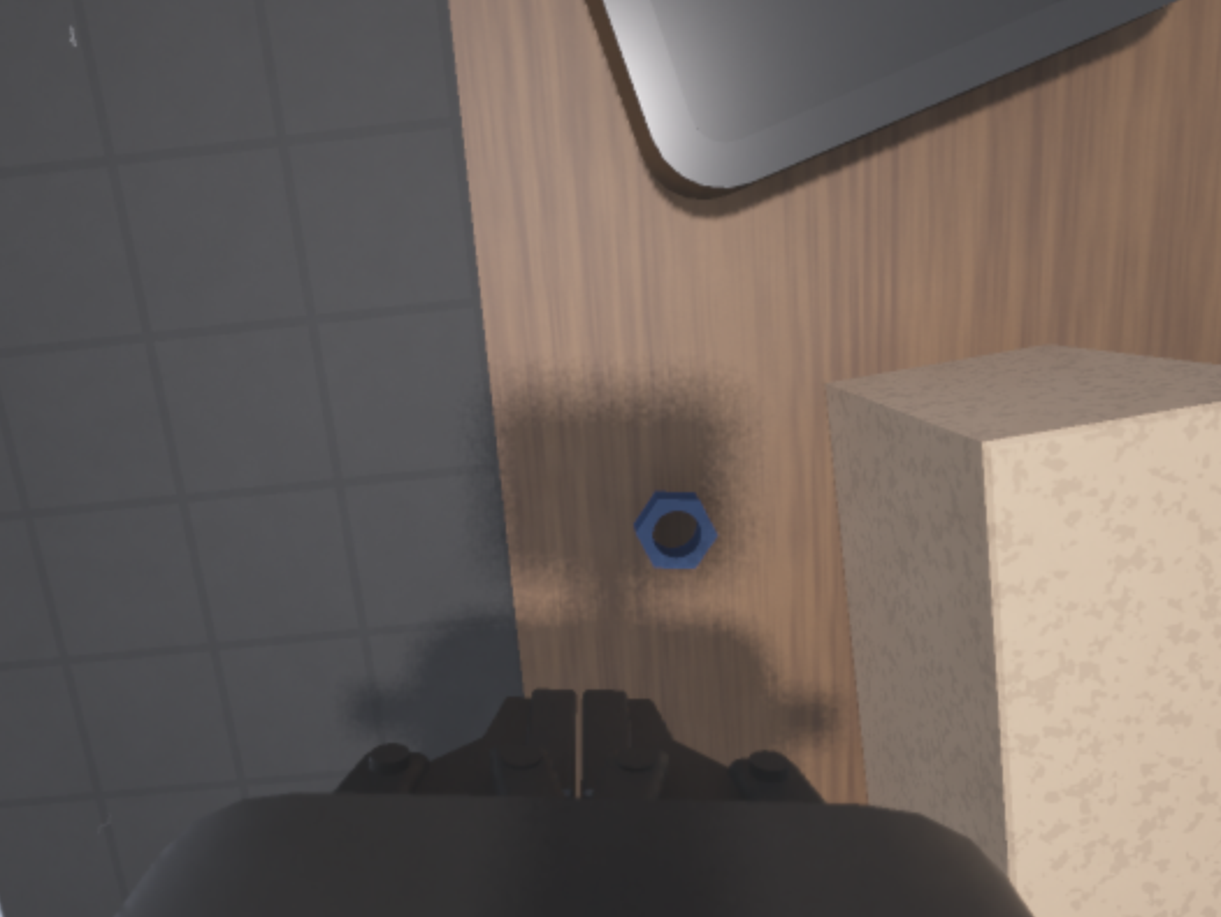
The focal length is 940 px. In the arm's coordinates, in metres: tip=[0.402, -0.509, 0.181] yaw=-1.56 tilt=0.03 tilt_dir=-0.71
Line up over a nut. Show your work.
Nut: pixel (681, 553)
Where the gripper would land: (573, 557)
Error right in the image ≈ 0.025 m
Error up in the image ≈ 0.003 m
Image right, in the arm's axes = (cos(yaw), sin(yaw)) = (cos(-1.56), sin(-1.56)) = (0.011, -1.000)
Image up, in the arm's axes = (-sin(yaw), cos(yaw)) = (1.000, 0.011)
Move = error right × image right + error up × image up = 0.025 × (0.011, -1.000) + 0.003 × (1.000, 0.011) = (0.003, -0.025) m
Goal = tip + move = (0.402, -0.509) + (0.003, -0.025) = (0.405, -0.534) m
Distance to move = √(0.003² + (-0.025)²) = 0.025 m
Already lined up (within 0.02 m)? 0.025 ≥ 0.02, so no
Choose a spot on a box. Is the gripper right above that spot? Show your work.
Box: pixel (1096, 658)
Where the gripper would land: (573, 557)
Error right in the image ≈ 0.076 m
Error up in the image ≈ 0.010 m, ignoring height (the point only appears below the landing spot because of the viewpoint)
Image right, in the arm's axes = (cos(yaw), sin(yaw)) = (cos(-1.56), sin(-1.56)) = (0.011, -1.000)
Image up, in the arm's axes = (-sin(yaw), cos(yaw)) = (1.000, 0.011)
Move = error right × image right + error up × image up = 0.076 × (0.011, -1.000) + 0.010 × (1.000, 0.011) = (0.011, -0.076) m
Goal = tip + move = (0.402, -0.509) + (0.011, -0.076) = (0.413, -0.585) m
Distance to move = √(0.011² + (-0.076)²) = 0.077 m
Lined up (within 0.02 m)? 0.077 ≥ 0.02, so no
